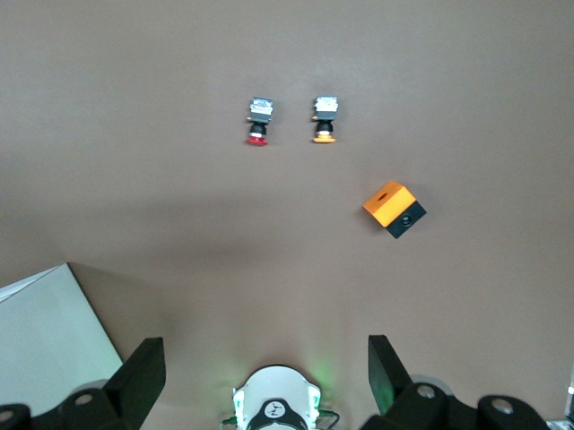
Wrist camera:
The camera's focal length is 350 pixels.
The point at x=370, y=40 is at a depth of 59.3 cm.
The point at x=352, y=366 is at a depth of 75.2 cm.
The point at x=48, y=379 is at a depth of 53.5 cm.
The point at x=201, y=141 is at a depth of 62.7 cm.
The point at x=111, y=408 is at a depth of 10.0 cm.
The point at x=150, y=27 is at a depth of 57.8 cm.
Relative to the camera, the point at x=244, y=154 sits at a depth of 63.5 cm.
